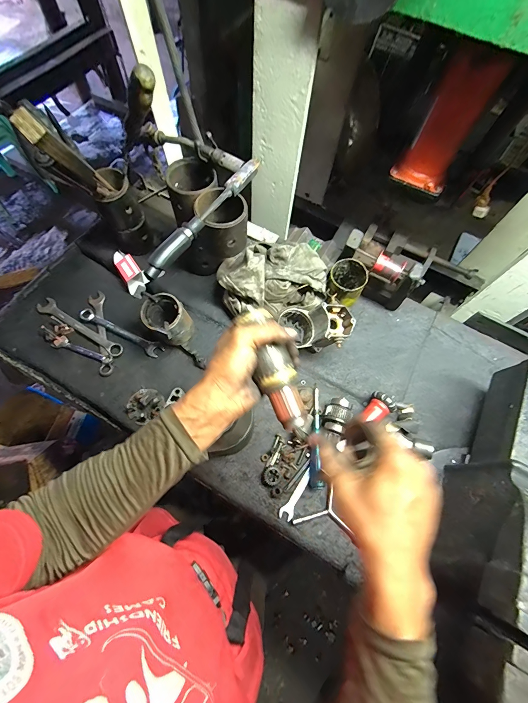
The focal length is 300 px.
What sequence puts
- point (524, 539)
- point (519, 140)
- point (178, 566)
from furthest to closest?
1. point (519, 140)
2. point (178, 566)
3. point (524, 539)

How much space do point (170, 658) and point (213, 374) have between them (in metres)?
0.252

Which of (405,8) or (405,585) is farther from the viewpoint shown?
(405,8)

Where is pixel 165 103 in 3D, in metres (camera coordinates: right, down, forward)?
(-0.199, -0.503, 0.610)

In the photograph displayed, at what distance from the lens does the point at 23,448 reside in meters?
1.168

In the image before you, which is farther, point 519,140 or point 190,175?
point 519,140

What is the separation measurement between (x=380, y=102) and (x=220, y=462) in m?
2.547

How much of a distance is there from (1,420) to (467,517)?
1732 mm

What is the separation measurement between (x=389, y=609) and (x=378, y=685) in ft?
0.162

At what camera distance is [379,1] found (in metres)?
0.426

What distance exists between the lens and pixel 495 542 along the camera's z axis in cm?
34.6

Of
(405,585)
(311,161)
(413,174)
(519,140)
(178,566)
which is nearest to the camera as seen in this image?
(405,585)

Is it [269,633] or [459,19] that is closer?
[459,19]

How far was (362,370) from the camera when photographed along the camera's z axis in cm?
65.4

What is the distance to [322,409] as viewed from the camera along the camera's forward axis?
0.608 m

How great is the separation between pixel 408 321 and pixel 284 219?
45.4 centimetres

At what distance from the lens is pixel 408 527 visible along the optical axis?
0.243 meters

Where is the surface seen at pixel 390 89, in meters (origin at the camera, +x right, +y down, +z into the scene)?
(0.824, -1.714, 1.969)

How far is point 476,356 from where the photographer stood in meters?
0.689

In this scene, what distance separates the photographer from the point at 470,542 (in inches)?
15.76

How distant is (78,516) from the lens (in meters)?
0.296

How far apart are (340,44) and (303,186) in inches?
15.25

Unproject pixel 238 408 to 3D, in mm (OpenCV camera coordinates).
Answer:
(-27, 62, 325)
